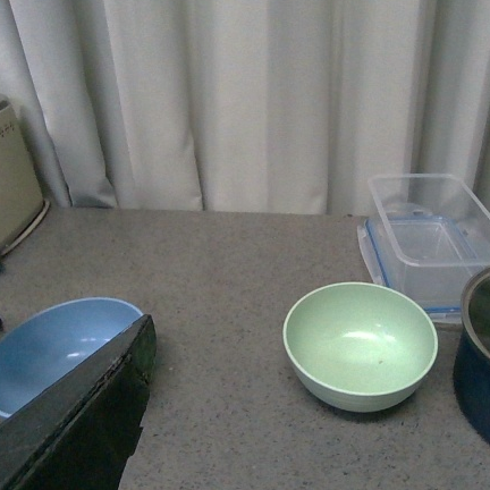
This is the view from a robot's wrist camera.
What is the green bowl at (360, 343)'s position relative to the fingertips, in the tool frame?
right 53 millimetres; down 252 millimetres; forward 249 millimetres
What is the blue bowl at (62, 335)'s position relative to the fingertips, in the tool frame?
left 231 millimetres; down 235 millimetres; forward 241 millimetres
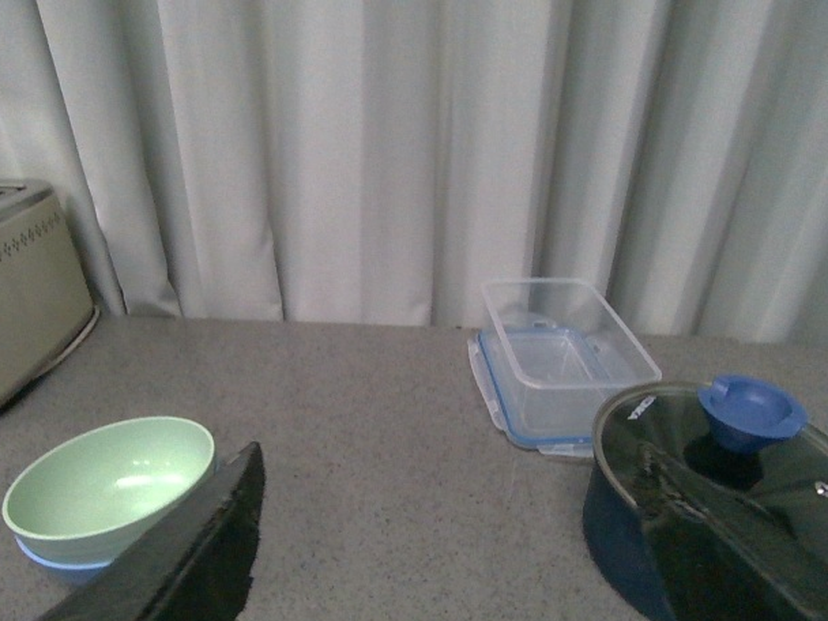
What is the green bowl at (100, 489)'s position relative to the fingertips, in the tool frame?
left 235 millimetres; down 243 millimetres; forward 223 millimetres
What is the blue bowl at (72, 572)'s position relative to the fingertips, in the tool frame?
left 202 millimetres; down 218 millimetres; forward 132 millimetres
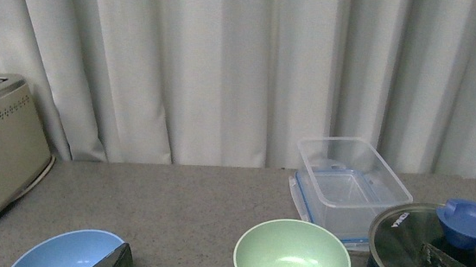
What is the blue bowl at (63, 257)'s position relative to the fingertips, in the tool frame?
left 229 millimetres; down 233 millimetres; forward 242 millimetres
What is the green bowl at (292, 264)'s position relative to the fingertips, in the tool frame?
right 59 millimetres; down 254 millimetres; forward 251 millimetres
